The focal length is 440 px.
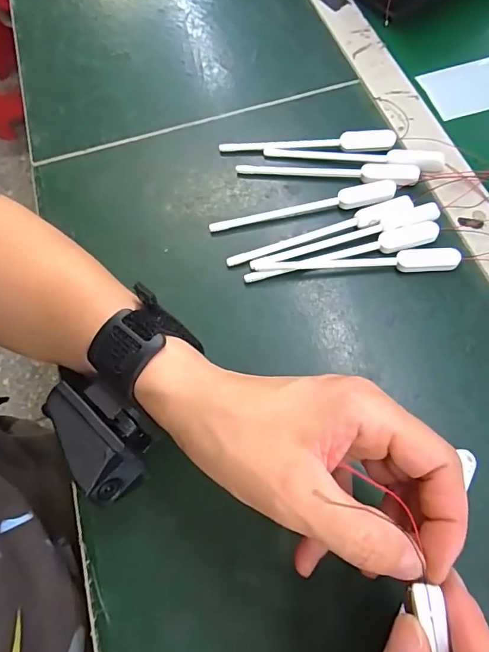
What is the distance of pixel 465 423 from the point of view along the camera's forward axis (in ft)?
0.87

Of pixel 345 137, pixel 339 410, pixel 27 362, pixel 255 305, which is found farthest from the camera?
pixel 27 362

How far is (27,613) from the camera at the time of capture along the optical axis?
281 mm

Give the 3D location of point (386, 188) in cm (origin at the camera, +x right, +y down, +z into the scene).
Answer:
(11.0, -10.7, 33.0)

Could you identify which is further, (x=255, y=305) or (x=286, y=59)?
(x=286, y=59)

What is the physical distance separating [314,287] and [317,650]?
0.21 m

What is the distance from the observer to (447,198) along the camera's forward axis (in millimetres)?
326

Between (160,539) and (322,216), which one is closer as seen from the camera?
(160,539)

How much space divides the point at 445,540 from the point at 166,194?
31.0cm

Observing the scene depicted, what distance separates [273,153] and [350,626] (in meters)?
0.33

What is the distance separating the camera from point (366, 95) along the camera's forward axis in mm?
386

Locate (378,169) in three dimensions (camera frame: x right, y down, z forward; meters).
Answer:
(0.107, -0.125, 0.339)

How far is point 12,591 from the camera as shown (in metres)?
0.27

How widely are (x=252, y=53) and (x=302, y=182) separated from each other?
0.538 feet

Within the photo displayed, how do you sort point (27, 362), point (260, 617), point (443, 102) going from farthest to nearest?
point (27, 362) > point (443, 102) > point (260, 617)

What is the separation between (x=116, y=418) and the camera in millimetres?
230

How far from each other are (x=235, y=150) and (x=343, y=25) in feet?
0.64

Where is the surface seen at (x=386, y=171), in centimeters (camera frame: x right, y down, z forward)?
(11.3, -12.3, 33.7)

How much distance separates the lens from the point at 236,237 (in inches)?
13.30

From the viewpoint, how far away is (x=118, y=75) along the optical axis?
428mm

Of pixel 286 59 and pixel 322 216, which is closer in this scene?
pixel 322 216

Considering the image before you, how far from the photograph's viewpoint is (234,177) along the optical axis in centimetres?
36.3

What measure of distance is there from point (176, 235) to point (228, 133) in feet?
0.36
